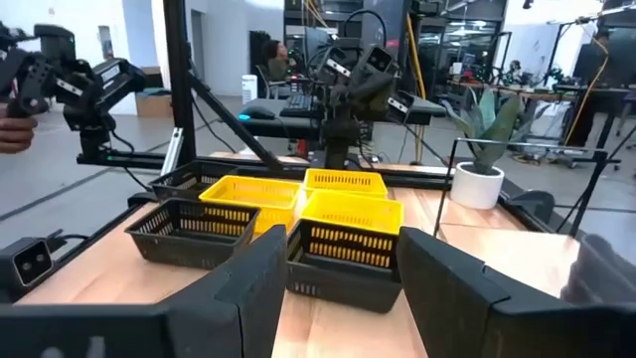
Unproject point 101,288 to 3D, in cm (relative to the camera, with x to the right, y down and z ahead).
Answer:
(-26.4, 13.2, 39.0)

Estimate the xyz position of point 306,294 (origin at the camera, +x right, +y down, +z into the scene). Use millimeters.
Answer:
(-14, 141, 397)

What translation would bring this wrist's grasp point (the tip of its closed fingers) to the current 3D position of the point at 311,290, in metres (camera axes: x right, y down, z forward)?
(-0.018, 0.115, 0.281)

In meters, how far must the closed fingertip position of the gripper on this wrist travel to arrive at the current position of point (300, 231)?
0.37

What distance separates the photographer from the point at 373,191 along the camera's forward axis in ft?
2.19

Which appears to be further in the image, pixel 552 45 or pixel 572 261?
pixel 552 45

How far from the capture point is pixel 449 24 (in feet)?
13.00

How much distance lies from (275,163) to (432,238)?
2.305 feet

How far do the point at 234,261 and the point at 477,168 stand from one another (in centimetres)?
71.8

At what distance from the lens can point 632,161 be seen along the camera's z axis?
3.40 meters

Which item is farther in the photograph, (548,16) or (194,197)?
(548,16)

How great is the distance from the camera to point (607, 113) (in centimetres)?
328.8

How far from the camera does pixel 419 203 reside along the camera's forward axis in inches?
27.34

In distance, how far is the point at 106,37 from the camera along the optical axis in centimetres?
413.1

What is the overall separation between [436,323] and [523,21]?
481.0 cm

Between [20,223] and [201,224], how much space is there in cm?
226.3

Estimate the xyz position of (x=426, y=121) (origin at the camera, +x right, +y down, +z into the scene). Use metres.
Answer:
(0.373, -0.200, 1.099)

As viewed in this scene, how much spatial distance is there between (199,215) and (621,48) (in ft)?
14.30

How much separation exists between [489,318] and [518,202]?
71.0cm

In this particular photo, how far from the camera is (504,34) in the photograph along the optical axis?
3857 millimetres

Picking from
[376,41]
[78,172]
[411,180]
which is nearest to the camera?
[411,180]

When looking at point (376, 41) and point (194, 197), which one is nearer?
point (194, 197)

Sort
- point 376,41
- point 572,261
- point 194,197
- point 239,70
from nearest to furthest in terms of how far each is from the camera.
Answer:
1. point 572,261
2. point 194,197
3. point 376,41
4. point 239,70

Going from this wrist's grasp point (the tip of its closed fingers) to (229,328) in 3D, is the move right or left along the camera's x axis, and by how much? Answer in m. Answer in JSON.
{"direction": "left", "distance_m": 0.025}

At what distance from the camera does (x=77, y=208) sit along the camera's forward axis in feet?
7.37

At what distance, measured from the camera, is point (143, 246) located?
0.43m

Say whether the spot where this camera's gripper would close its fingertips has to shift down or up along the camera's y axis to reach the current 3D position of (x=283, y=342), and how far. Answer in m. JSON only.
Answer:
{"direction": "down", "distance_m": 0.151}
